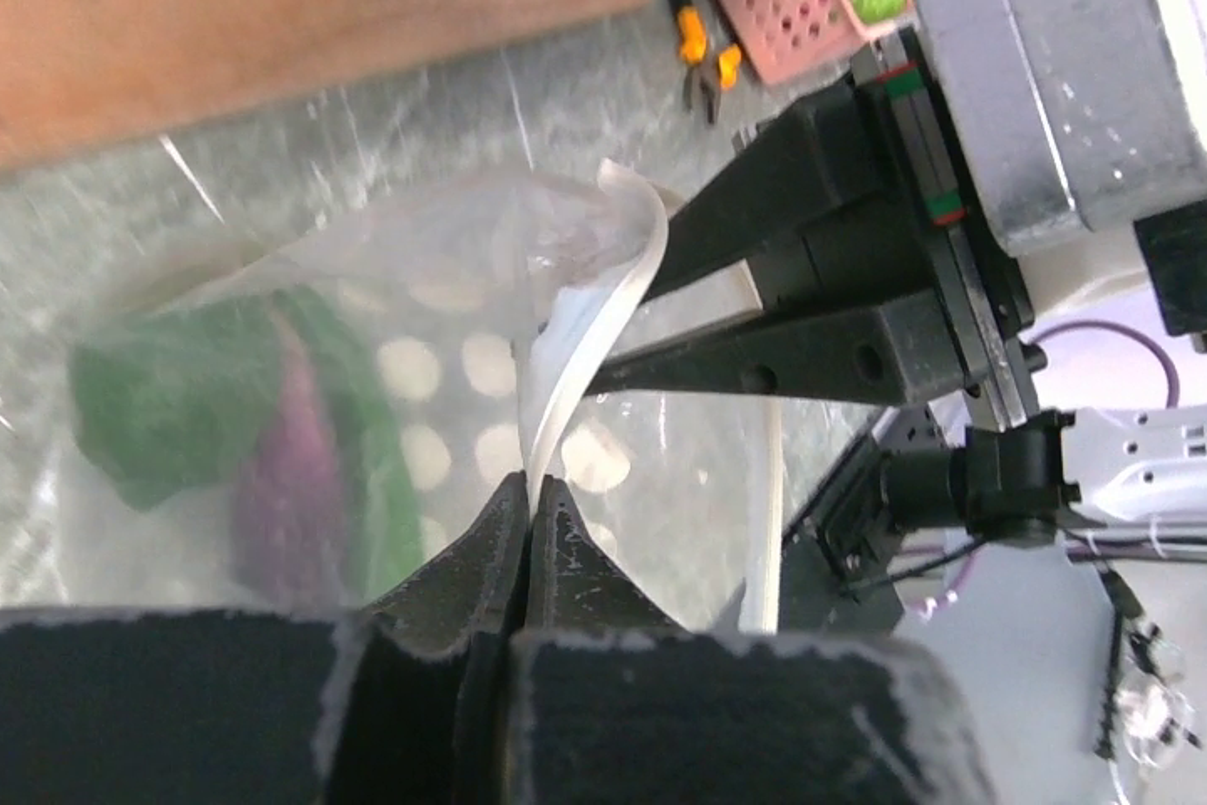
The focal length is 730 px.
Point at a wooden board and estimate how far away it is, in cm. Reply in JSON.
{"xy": [5, 83], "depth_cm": 26.7}
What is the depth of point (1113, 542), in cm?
74.7
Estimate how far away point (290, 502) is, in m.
0.314
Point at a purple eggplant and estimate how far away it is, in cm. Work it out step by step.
Position in the image: (287, 502)
Edge pixels: (245, 461), (339, 461)
Apparent size = 339 - 245 = 94 px
Real size: about 3.9 cm
Distance = focal length * real size / apparent size = 730 * 3.9 / 94 = 30.3 cm
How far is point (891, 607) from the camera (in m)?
0.558
